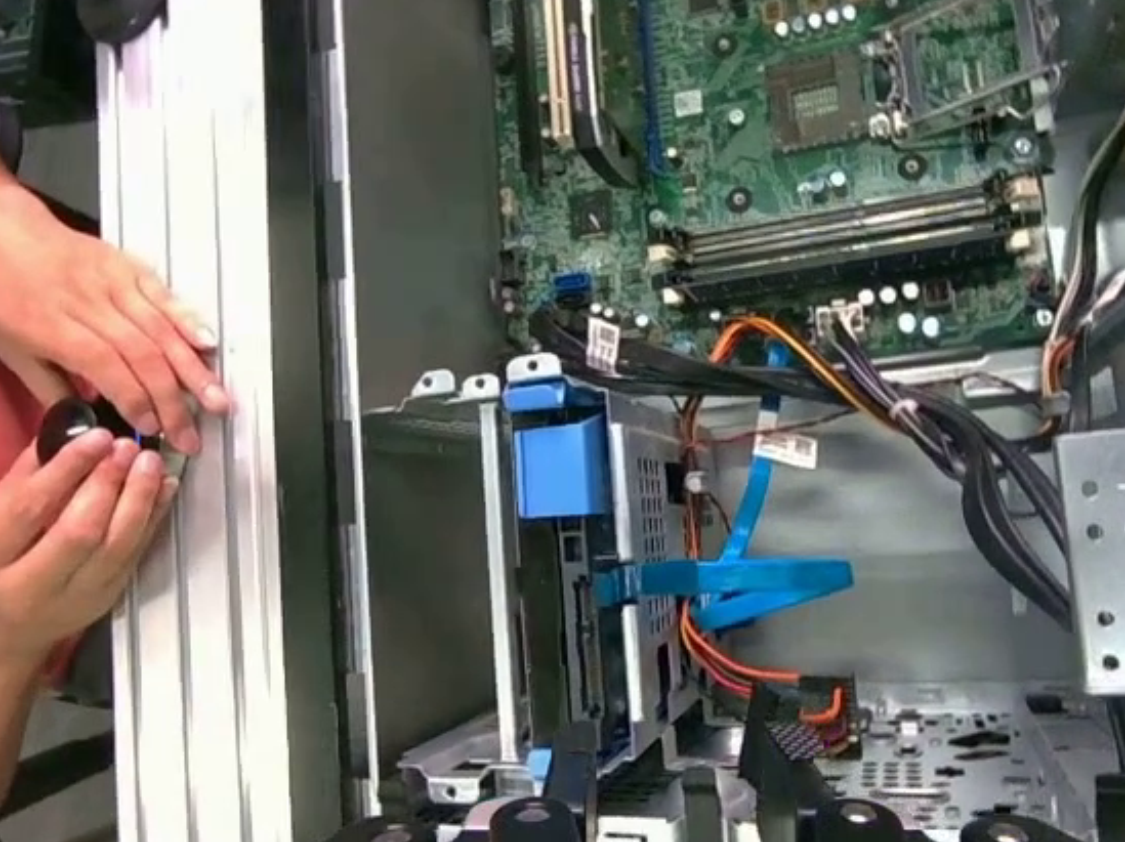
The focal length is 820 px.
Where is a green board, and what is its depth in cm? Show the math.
Location: (712, 5)
Opposite edges: (501, 150), (1042, 150)
Size in the image = 1042 - 501 = 541 px
True size ≈ 25.1 cm
Distance from the camera = focal length · true size / size in the image = 820 · 25.1 / 541 = 38.0 cm
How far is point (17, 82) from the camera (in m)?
1.555
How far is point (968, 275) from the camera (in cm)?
33.9
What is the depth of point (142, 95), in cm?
52.4
